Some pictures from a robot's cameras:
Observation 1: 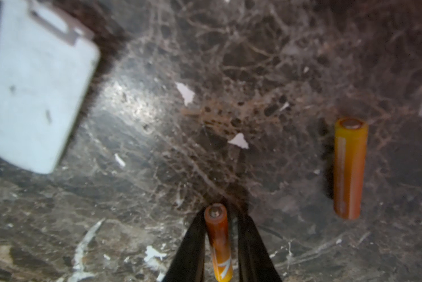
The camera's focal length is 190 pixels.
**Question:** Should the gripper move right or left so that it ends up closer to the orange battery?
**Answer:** Right.

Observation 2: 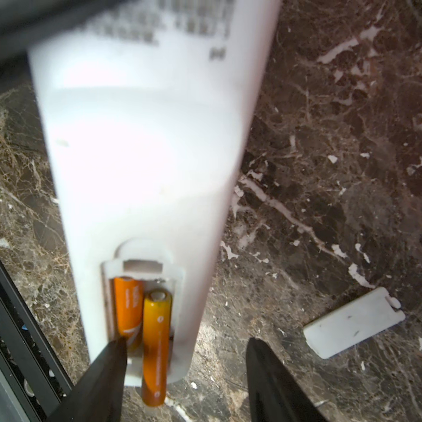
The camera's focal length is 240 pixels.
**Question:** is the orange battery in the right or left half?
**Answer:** Left.

